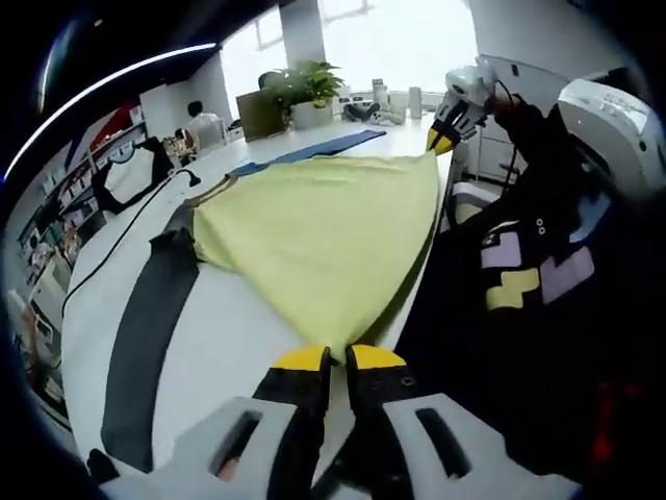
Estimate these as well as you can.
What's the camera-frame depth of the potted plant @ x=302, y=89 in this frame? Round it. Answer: 78 cm
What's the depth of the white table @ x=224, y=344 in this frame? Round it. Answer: 14 cm
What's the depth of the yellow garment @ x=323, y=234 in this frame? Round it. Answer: 22 cm
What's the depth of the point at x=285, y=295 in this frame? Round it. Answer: 16 cm
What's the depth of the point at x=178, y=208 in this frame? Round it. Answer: 34 cm
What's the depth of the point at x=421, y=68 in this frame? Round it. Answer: 159 cm
